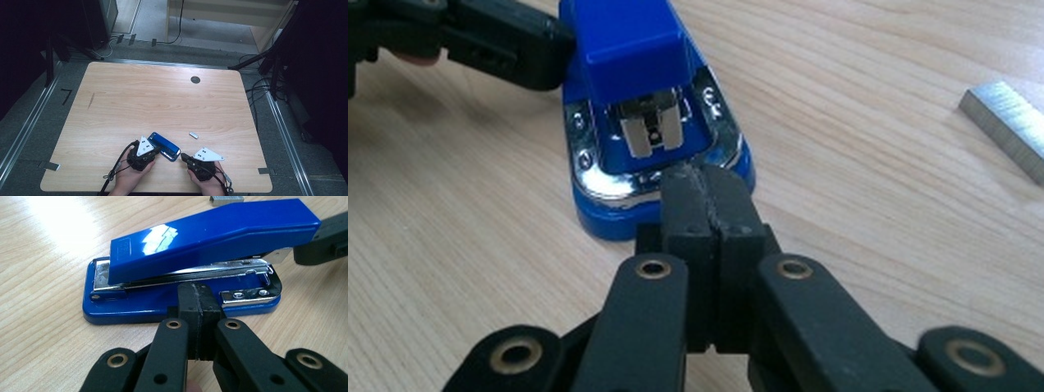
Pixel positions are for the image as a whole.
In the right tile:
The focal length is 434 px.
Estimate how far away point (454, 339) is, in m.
0.123
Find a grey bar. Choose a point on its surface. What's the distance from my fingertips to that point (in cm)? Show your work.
Where the fingertips would meet: at (697, 203), depth ≈ 11.2 cm
Grey bar: at (1025, 130), depth ≈ 12.9 cm
Ahead = object depth − fingertip depth = 12.9 − 11.2 = 1.7 cm
Right of the fingertips ≈ 10.0 cm
Down from the fingertips ≈ -2.1 cm
Straight-line distance = √(ahead² + right² + down²) = √(1.7² + 10.0² + (-2.1)²) = 10.4 cm
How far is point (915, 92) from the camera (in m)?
0.154
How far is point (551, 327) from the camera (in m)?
0.121
